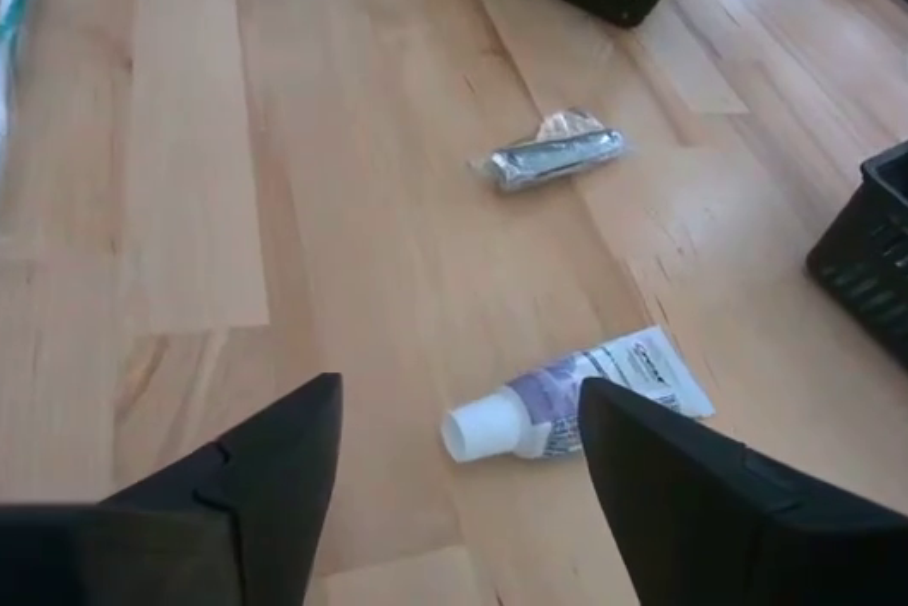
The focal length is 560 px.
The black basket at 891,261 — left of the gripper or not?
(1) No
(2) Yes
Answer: 1
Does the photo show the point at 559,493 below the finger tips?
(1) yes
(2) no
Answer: 1
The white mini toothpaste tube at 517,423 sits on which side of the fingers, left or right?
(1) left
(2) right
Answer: 2
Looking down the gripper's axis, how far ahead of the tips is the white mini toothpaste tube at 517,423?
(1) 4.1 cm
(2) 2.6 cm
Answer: 1
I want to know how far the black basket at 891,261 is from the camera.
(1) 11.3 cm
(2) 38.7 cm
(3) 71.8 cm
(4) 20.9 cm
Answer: 4
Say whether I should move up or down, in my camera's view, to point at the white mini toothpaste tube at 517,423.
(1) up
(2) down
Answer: 2
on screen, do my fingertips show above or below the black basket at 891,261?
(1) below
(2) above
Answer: 1
